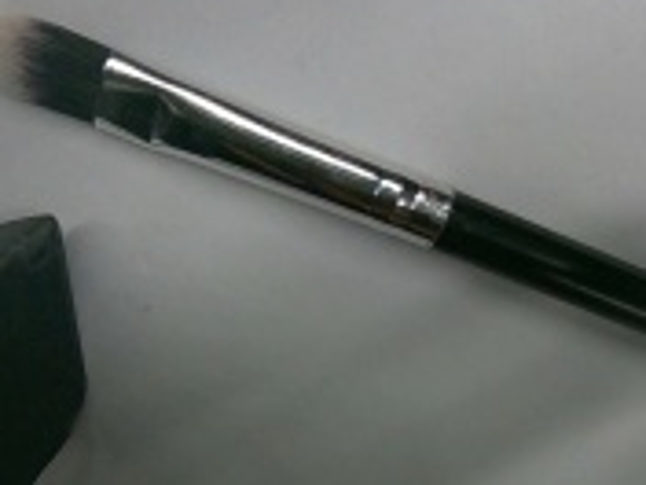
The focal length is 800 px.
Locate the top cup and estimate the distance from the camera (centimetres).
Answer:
Can't see any top cup.
Say the depth of the surface at (368, 413).
Answer:
Roughly 10.1 cm.
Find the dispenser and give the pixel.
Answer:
Dispenser not visible.
Locate the makeup brush and estimate the distance from the camera (centimetres).
Answer:
(354, 181), 9.6 cm
